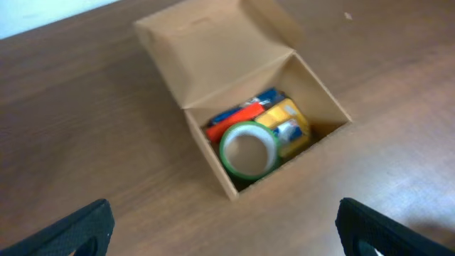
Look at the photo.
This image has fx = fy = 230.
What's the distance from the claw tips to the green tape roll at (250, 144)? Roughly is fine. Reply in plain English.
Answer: Measured from the fingertips, the green tape roll at (250, 144) is 12 in away.
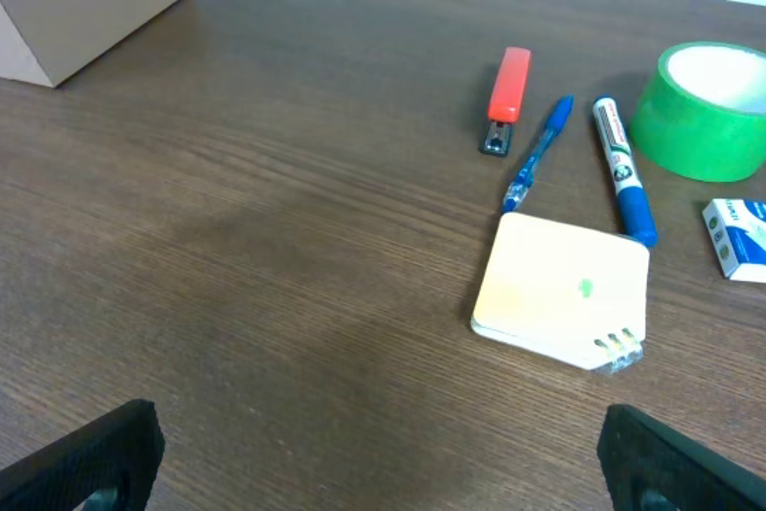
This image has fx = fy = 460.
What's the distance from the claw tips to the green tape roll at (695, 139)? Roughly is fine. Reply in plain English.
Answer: Measured from the fingertips, the green tape roll at (695, 139) is 12 in away.
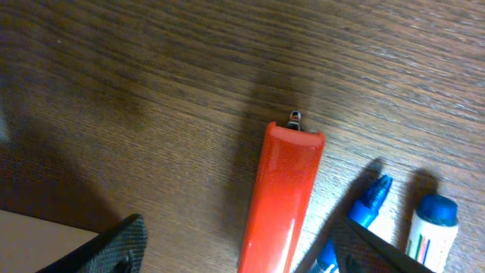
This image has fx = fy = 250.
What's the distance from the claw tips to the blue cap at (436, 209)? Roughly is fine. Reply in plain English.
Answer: Measured from the fingertips, the blue cap at (436, 209) is 3 in away.
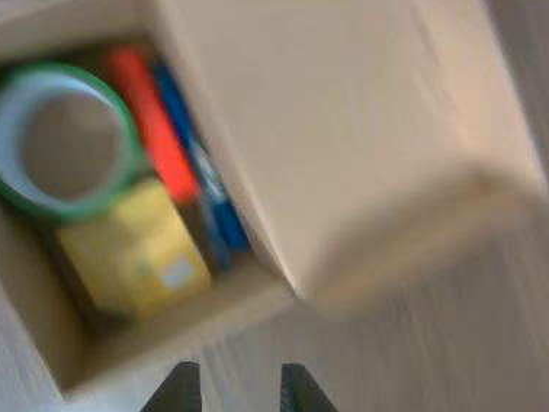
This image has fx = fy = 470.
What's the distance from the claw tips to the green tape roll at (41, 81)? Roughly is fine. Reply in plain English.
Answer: Measured from the fingertips, the green tape roll at (41, 81) is 10 in away.
